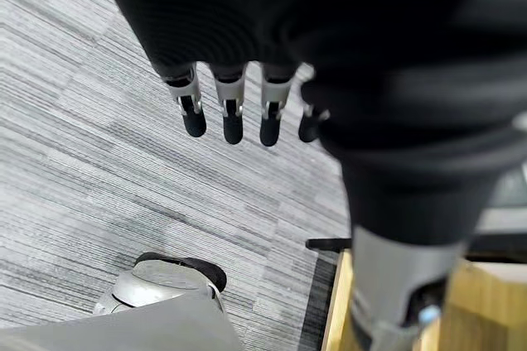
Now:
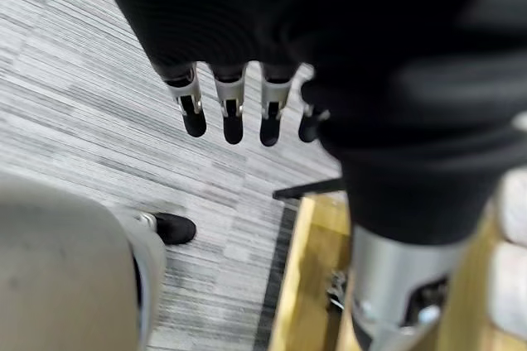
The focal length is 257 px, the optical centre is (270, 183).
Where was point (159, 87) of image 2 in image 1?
hidden
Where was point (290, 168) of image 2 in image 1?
[323, 215]
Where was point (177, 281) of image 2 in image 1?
hidden
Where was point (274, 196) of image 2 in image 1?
[308, 245]
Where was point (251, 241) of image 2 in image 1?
[282, 294]
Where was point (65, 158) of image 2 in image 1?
[99, 196]
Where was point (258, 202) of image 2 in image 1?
[291, 251]
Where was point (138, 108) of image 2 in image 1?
[176, 147]
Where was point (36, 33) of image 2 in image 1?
[84, 70]
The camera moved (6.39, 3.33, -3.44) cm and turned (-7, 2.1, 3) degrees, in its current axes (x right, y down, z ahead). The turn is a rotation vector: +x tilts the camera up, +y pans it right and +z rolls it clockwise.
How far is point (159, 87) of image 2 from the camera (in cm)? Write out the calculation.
Same point in image 1: hidden, so can't triangulate
Depth ≈ 60.4 cm
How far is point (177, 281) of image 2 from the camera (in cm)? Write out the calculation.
Same point in image 1: hidden, so can't triangulate
Depth ≈ 56.9 cm
